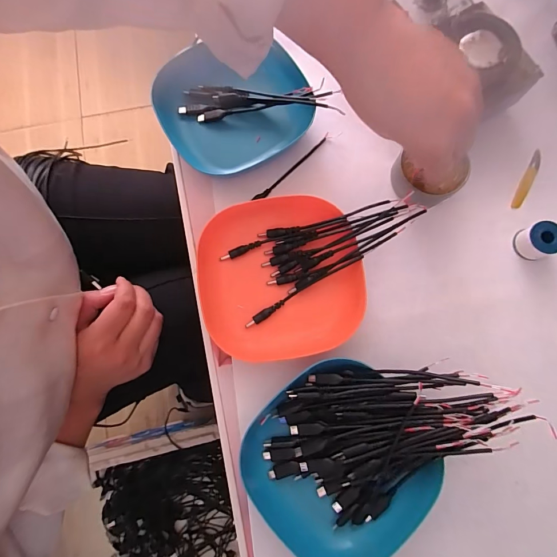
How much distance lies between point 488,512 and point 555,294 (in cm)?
19.9

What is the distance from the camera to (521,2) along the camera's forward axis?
378mm

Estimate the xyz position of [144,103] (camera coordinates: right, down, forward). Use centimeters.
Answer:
(-36.8, -48.0, 93.9)

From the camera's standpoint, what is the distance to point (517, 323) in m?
0.307

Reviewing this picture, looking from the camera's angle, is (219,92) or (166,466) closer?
(219,92)

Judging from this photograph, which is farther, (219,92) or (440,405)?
(219,92)

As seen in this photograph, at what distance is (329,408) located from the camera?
28.5cm

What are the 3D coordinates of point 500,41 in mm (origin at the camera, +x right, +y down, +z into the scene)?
(192, -205, 296)

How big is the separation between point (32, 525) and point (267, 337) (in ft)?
0.907

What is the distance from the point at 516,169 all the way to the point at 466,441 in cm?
25.9

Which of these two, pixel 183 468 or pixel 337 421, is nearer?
pixel 337 421

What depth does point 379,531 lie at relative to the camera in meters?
0.267

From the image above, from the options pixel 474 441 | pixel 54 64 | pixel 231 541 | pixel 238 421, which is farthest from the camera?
pixel 54 64

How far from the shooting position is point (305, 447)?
0.279 metres

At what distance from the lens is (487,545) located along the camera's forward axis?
0.279m

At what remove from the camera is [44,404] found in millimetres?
257

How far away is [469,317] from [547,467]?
141 millimetres

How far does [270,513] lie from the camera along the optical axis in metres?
0.272

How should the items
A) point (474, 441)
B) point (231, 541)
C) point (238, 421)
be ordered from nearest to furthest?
point (474, 441) < point (238, 421) < point (231, 541)

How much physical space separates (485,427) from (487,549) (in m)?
0.116

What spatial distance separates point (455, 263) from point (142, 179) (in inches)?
14.28

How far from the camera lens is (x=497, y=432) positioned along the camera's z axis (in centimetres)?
24.7

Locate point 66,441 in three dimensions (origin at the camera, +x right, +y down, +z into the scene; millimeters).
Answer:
(-206, 158, 331)
